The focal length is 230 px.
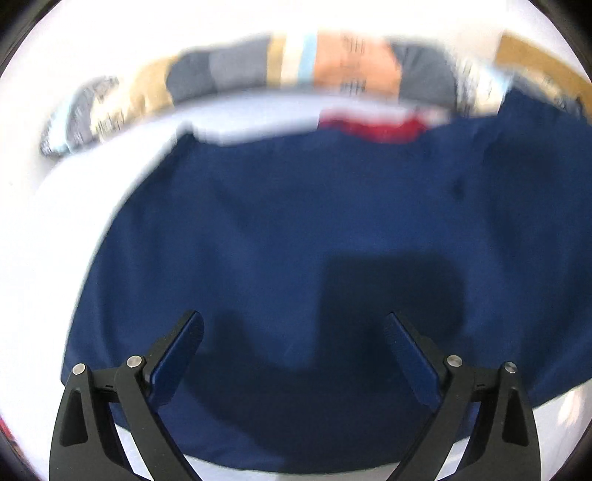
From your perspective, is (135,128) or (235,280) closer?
(235,280)

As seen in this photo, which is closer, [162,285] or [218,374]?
[218,374]

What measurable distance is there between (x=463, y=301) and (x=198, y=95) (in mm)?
548

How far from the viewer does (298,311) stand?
0.122 metres

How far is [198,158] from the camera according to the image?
21.3 centimetres

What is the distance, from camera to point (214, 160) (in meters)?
0.209

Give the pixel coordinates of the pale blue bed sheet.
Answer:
[74,207]

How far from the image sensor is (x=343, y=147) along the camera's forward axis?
203 mm

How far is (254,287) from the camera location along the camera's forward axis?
13.1 centimetres

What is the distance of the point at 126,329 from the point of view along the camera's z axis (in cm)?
12.0

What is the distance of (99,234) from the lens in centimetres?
20.2

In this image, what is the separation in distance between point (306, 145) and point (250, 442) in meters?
0.243

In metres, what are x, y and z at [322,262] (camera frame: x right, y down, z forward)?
(0.017, 0.008, 0.134)

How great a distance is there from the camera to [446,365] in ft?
0.190

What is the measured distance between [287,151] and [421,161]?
0.138 meters

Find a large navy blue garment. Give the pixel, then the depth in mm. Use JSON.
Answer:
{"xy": [296, 229], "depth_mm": 148}

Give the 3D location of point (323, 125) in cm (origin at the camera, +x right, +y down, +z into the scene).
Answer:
(3.5, -14.4, 23.7)

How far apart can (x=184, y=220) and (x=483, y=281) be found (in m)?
0.225
